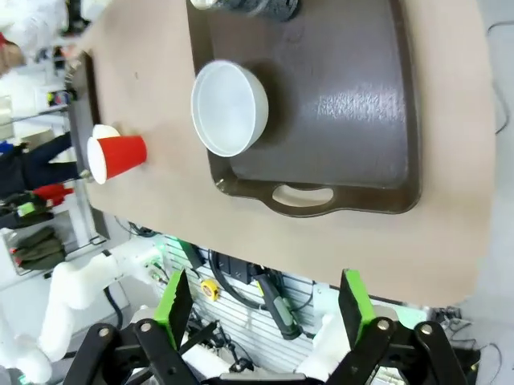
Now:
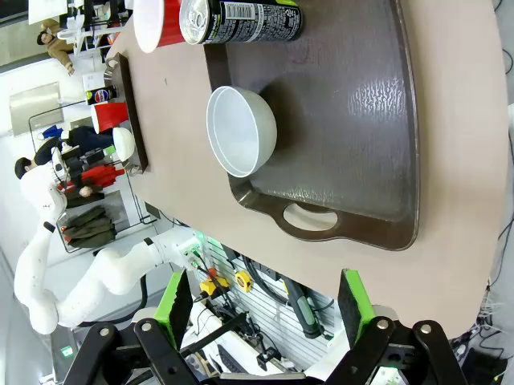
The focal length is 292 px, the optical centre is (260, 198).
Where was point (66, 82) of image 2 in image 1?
[18, 96]
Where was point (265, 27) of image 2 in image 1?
[270, 1]
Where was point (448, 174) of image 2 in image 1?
[443, 136]
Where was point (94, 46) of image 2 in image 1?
[48, 57]
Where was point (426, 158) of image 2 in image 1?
[422, 123]
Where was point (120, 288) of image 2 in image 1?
[80, 302]
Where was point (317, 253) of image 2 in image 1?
[308, 236]
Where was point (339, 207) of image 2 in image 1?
[334, 182]
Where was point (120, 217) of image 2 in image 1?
[70, 238]
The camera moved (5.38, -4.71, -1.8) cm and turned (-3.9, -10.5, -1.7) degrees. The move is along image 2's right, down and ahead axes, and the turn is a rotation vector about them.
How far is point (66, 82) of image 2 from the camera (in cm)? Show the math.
In image 1: (18, 96)
Lens distortion: too large to triangulate
Estimated depth ~ 318.6 cm
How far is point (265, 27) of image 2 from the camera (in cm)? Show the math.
In image 1: (270, 1)
Lens distortion: too large to triangulate
Estimated depth ~ 24.0 cm
